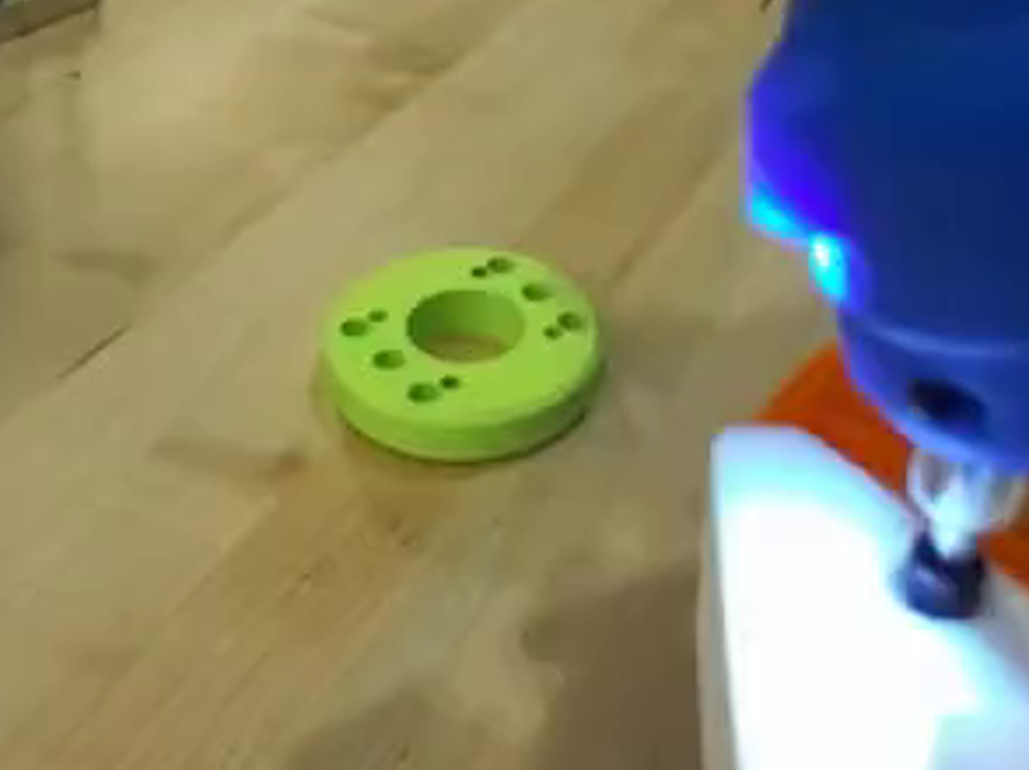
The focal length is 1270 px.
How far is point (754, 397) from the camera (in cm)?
42.3
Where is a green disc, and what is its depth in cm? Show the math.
Location: (463, 327)
Edges: (323, 355), (600, 355)
Size in the image = 600 - 323 = 277 px
Actual size ≈ 8.6 cm
Distance = focal length × actual size / size in the image = 1270 × 8.6 / 277 = 39.4 cm
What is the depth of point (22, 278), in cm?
44.2
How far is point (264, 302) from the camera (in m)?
0.442
